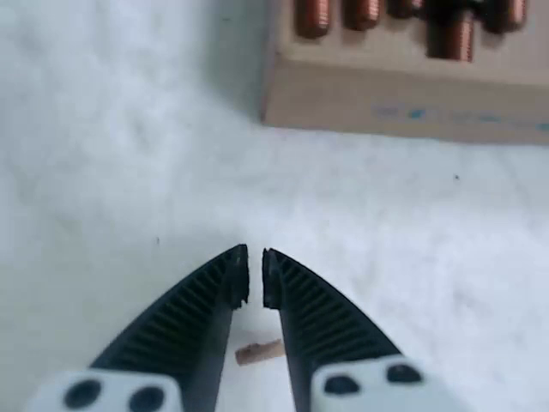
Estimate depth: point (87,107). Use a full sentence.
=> Relative to the camera, point (87,107) sits at a depth of 0.166 m.
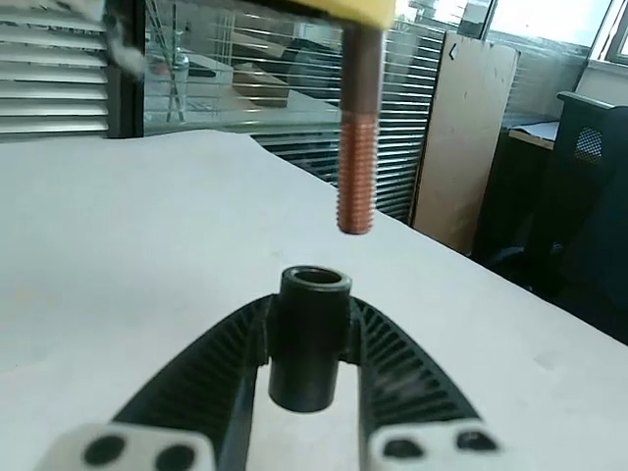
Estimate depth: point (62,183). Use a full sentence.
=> Relative to the camera, point (62,183) sits at a depth of 0.495 m.
